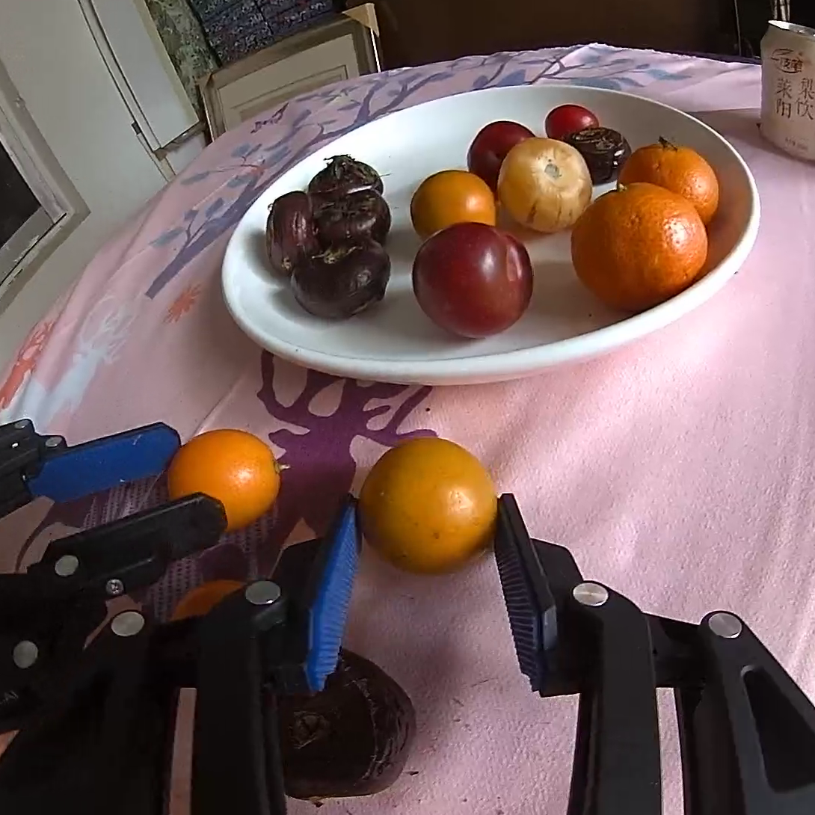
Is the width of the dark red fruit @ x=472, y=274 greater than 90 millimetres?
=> No
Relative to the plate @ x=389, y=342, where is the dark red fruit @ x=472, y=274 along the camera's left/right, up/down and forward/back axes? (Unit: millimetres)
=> right: 28 / up: 17 / back: 35
